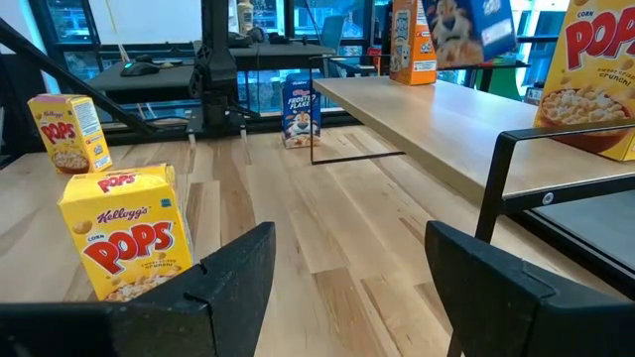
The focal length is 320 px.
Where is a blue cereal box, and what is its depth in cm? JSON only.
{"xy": [296, 98], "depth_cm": 61.7}
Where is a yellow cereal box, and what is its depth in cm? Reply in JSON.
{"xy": [117, 203], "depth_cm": 22.9}
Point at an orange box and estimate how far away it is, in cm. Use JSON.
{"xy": [413, 59], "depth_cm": 44.7}
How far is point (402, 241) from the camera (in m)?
0.377
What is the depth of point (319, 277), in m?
0.322
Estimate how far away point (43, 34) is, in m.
2.952
